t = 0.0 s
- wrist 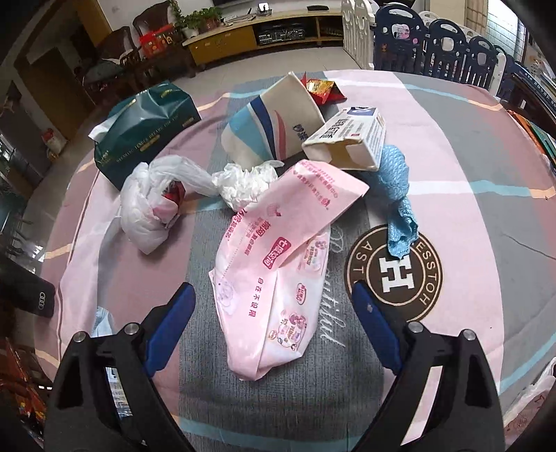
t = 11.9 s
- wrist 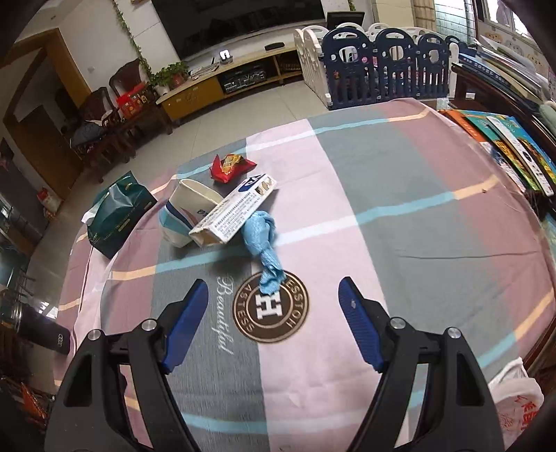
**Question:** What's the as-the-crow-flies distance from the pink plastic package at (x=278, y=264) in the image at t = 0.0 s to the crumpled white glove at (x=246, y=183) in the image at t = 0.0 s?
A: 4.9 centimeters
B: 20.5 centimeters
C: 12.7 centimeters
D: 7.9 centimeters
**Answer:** D

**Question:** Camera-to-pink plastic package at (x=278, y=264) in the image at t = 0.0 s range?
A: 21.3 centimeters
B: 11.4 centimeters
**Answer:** B

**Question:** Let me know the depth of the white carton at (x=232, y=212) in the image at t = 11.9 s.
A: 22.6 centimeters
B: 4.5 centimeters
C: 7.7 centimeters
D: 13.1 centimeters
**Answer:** A

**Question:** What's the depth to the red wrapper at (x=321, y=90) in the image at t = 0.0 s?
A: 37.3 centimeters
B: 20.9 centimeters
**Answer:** B

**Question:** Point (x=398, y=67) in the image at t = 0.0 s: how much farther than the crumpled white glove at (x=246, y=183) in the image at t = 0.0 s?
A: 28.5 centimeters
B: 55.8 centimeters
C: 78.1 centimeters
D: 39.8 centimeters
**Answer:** C

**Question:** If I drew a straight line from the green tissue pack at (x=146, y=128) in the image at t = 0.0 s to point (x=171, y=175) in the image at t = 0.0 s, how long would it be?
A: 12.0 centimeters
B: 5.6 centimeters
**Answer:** A

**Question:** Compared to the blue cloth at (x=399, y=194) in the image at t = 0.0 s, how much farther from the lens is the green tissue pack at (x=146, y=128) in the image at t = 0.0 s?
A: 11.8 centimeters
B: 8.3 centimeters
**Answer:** B

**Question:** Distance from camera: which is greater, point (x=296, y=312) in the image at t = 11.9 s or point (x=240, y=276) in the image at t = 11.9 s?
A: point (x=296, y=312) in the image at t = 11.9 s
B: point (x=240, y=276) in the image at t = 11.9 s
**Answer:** B

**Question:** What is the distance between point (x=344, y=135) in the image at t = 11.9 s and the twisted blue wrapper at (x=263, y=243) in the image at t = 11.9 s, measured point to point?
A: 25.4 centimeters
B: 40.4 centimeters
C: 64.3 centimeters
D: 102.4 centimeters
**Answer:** A

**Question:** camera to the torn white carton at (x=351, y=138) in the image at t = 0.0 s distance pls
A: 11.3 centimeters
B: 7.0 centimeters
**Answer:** A

